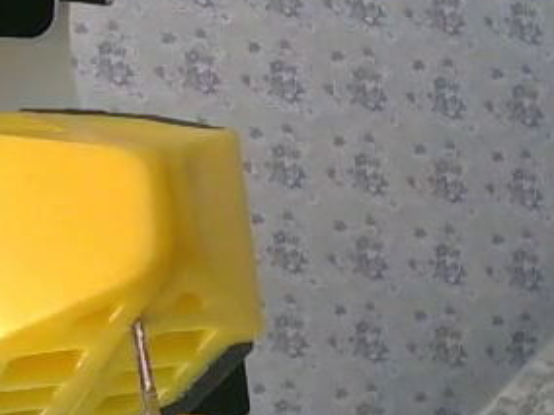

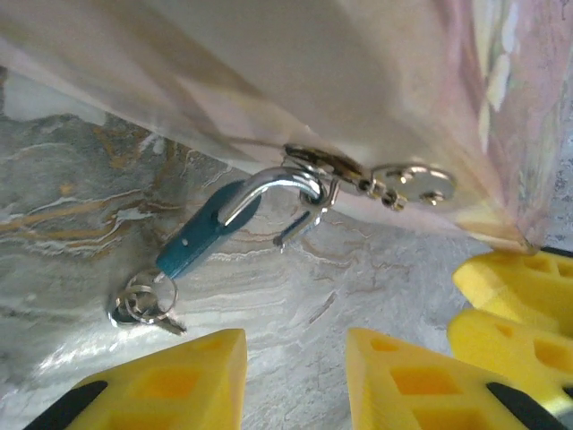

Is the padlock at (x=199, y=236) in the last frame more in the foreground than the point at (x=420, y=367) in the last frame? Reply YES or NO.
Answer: NO.
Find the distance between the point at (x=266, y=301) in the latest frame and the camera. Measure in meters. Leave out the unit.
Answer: 0.152
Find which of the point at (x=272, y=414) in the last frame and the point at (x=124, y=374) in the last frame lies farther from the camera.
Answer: point at (x=272, y=414) in the last frame
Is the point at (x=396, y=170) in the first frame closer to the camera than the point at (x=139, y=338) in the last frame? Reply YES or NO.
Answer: NO.
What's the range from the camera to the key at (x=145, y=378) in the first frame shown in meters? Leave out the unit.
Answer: 0.099
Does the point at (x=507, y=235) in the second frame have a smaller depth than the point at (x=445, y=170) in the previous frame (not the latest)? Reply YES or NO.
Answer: YES.
